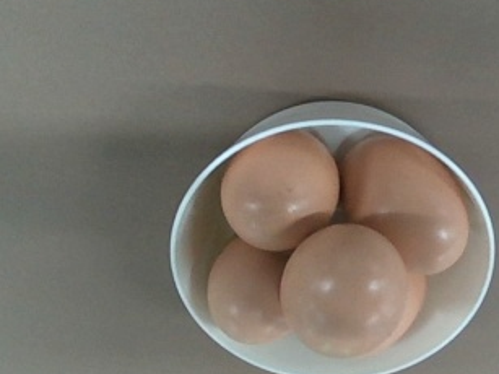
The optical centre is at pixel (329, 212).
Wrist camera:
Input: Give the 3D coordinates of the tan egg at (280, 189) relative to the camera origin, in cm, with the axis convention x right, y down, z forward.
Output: (-1.6, -0.8, 21.2)
